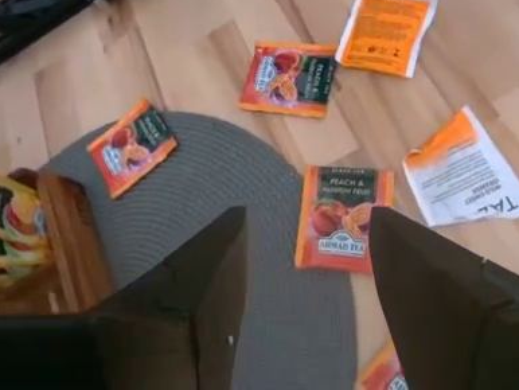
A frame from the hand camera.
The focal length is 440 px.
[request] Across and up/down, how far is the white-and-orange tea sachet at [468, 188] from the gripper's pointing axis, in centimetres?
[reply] right 12.2 centimetres and down 7.1 centimetres
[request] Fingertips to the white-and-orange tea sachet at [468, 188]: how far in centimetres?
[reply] 22.0 centimetres
